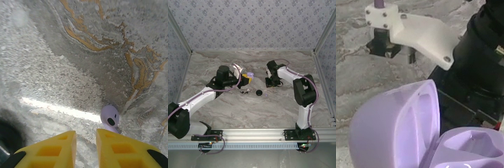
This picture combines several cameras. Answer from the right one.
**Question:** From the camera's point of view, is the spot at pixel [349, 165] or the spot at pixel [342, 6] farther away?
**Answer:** The spot at pixel [342, 6] is more distant.

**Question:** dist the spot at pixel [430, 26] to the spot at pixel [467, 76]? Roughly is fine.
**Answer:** That's roughly 0.05m.

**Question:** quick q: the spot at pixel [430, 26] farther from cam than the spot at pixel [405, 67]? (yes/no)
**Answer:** No

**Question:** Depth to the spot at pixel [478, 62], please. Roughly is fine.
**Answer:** I'd estimate 0.24m.

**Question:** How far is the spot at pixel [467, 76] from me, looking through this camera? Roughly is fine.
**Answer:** It's 0.25m away.

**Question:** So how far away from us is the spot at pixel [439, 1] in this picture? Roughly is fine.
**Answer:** Maybe 0.53m.

